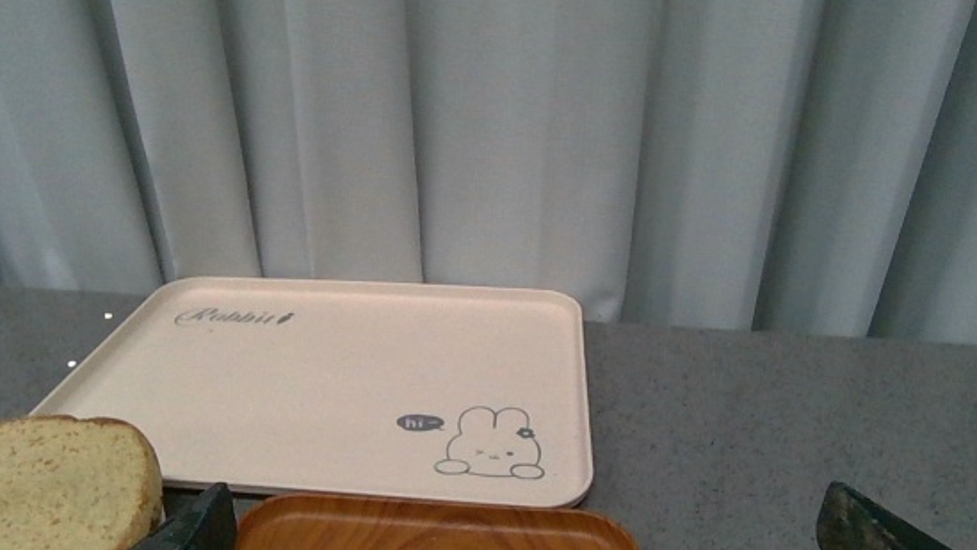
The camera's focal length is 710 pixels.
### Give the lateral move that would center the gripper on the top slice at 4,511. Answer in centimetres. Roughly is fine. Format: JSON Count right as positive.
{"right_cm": -22}

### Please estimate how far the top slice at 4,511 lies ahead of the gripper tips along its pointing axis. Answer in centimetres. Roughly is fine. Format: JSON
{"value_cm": 17}

